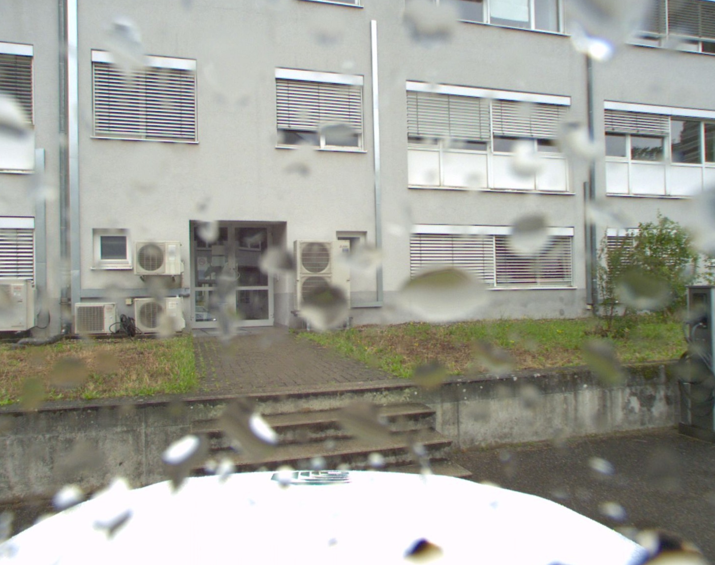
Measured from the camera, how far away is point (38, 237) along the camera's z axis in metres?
7.87

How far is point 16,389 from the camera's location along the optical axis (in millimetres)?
3874

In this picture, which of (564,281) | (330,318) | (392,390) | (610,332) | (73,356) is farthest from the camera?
(564,281)

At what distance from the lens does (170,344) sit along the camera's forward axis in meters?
6.76

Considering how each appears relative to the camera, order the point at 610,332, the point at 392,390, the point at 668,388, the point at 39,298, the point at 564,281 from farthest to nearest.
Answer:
the point at 564,281, the point at 39,298, the point at 610,332, the point at 668,388, the point at 392,390

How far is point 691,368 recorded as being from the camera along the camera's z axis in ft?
16.7

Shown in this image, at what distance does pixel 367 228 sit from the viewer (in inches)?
398

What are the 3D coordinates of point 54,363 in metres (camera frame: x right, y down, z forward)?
(-3.54, 0.94, 5.18)

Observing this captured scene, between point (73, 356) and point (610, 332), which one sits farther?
point (610, 332)

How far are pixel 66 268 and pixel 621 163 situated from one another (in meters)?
12.9

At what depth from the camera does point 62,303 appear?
7.94m

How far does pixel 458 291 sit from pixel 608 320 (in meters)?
3.65

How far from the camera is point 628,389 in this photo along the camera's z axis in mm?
5205

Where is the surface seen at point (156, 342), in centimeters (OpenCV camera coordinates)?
(-334, 98, 754)

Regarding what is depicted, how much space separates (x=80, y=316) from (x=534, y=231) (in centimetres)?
981

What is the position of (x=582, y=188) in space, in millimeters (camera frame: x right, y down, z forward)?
(5247, -2180, 12063)

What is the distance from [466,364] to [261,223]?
19.0 ft

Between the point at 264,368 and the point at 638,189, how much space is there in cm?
1167

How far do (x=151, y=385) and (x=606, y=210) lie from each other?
11638mm

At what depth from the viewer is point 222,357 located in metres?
5.65

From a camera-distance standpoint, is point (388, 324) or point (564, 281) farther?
point (564, 281)

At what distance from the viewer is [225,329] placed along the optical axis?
33.0 ft
